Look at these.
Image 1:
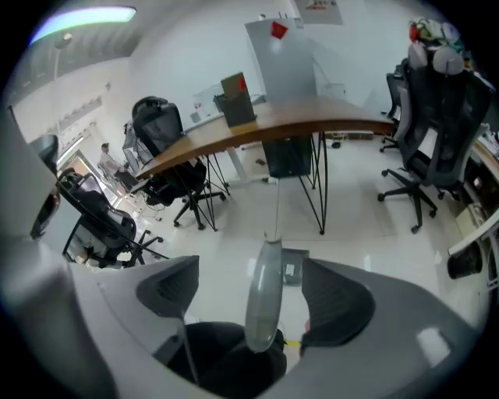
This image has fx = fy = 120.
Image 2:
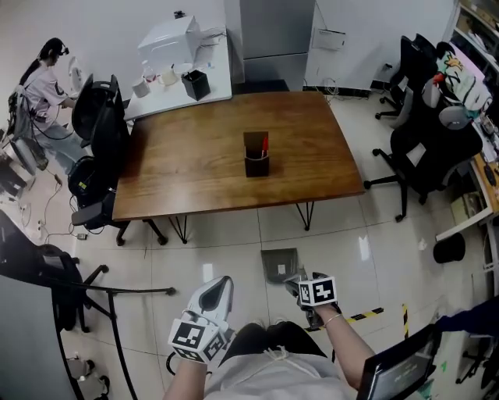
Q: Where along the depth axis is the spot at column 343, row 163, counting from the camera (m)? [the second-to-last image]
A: Roughly 1.081 meters from the viewpoint.
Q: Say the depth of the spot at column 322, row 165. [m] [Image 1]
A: Roughly 1.154 meters from the viewpoint.
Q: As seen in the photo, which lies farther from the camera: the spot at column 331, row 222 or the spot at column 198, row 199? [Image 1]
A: The more distant is the spot at column 198, row 199.
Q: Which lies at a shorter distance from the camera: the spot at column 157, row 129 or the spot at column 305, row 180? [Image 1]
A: The nearer one is the spot at column 157, row 129.
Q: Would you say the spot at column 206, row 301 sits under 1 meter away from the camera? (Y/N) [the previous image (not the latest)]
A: Y
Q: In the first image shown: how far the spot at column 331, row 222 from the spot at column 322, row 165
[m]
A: Close to 0.710 meters.
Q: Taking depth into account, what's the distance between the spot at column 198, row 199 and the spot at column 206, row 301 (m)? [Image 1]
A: My estimate is 0.935 meters.
